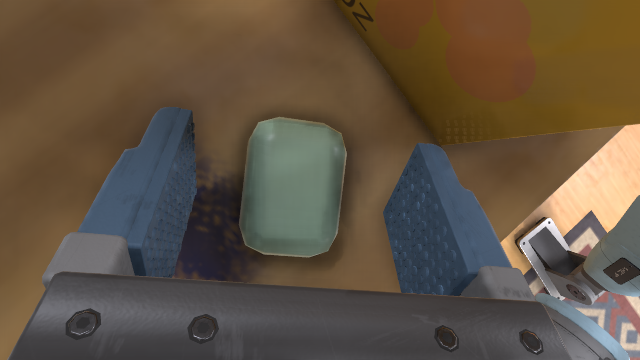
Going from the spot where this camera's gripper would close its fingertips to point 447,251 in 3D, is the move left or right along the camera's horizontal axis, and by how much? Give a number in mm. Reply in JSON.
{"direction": "right", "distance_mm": 42}

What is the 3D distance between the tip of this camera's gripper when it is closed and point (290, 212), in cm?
1.7

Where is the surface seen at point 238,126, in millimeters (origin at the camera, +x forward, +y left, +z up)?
(152, 35, 23)

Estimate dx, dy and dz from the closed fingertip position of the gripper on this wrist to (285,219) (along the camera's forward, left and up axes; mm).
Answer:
(2, 6, -19)

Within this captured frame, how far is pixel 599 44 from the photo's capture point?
2.99 inches

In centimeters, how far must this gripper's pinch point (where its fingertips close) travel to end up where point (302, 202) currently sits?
1.3

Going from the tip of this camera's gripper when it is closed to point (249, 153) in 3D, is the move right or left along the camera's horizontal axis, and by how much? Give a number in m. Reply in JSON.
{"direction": "left", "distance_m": 0.020}

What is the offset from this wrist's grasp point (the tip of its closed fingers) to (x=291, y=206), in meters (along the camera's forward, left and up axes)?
(0.002, 0.004, -0.014)

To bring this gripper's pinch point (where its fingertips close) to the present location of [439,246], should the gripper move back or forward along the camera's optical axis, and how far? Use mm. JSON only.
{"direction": "back", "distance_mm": 29}

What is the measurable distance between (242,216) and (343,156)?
0.04 metres

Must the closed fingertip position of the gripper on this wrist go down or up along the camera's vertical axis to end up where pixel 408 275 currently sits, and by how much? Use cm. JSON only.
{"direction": "down", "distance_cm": 3.6}

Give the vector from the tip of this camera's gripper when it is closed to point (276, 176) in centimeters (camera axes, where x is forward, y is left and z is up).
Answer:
(0.1, 0.9, -0.3)

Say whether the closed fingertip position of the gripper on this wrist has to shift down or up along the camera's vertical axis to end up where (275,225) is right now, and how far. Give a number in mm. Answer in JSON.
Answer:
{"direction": "down", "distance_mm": 21}

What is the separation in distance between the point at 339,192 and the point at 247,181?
3.6cm

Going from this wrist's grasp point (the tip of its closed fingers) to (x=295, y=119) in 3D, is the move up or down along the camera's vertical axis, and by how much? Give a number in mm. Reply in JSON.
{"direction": "up", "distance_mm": 20}

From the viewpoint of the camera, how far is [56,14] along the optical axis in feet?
0.46

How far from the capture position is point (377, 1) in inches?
5.13

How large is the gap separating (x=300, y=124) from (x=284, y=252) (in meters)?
0.05

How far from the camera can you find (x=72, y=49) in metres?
0.14

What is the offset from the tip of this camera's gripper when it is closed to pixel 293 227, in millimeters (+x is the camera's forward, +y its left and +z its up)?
(3, 3, -22)
